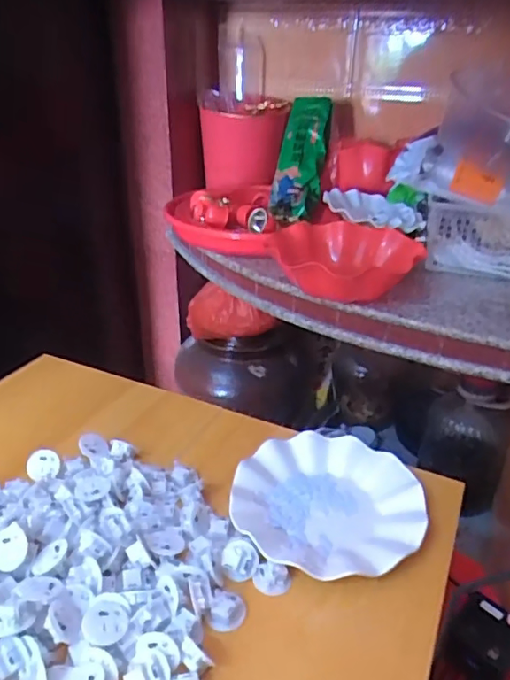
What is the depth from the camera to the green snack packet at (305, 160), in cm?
105.2
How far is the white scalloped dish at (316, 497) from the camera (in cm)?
54.1
